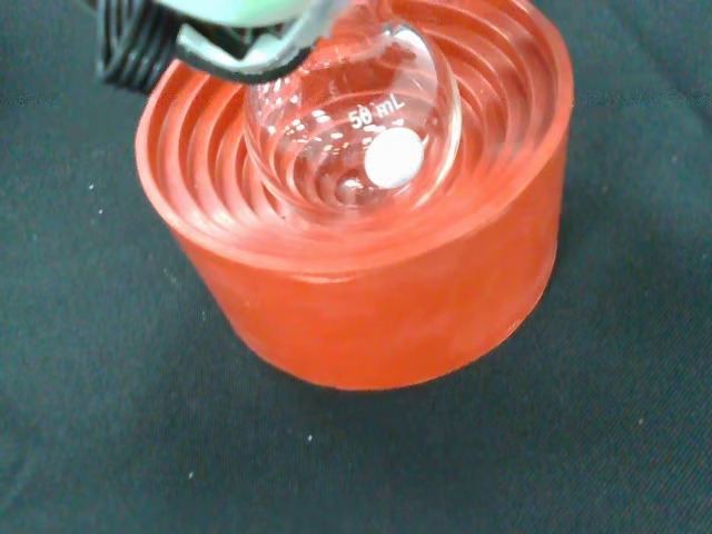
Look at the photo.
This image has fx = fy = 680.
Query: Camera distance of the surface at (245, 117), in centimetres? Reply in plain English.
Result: The depth of the surface at (245, 117) is 14.7 centimetres.
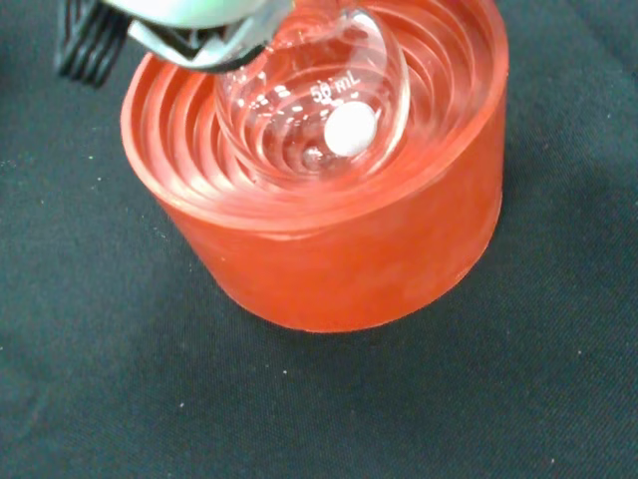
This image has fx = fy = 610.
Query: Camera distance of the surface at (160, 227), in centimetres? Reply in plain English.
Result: The depth of the surface at (160, 227) is 19.7 centimetres.
